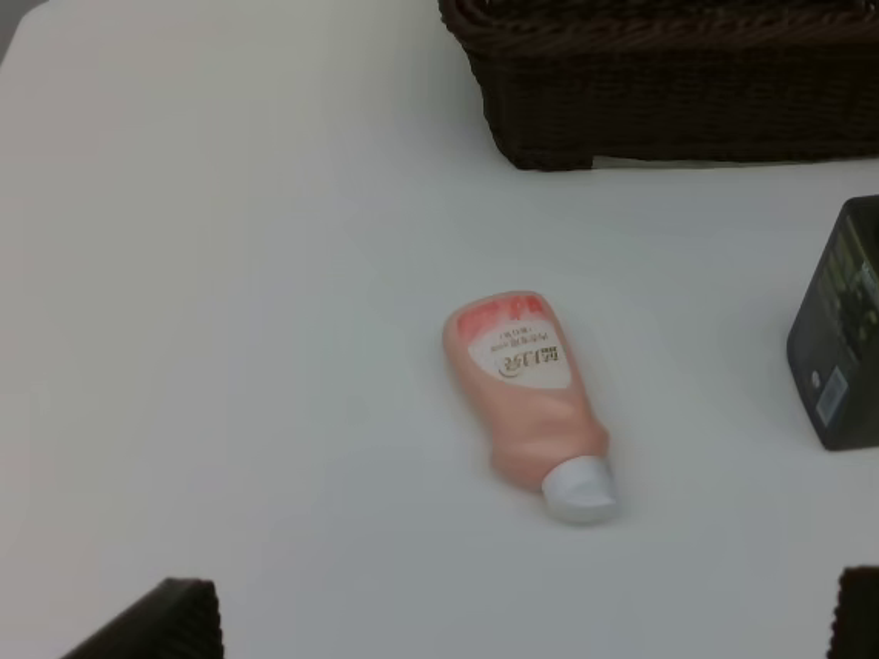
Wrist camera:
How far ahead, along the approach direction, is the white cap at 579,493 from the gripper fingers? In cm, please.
Around 22.8 cm.
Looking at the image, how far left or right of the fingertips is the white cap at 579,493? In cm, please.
3.0 cm right.
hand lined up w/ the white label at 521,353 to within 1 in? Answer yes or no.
No.
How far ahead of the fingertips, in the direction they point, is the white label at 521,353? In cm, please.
Around 28.3 cm.
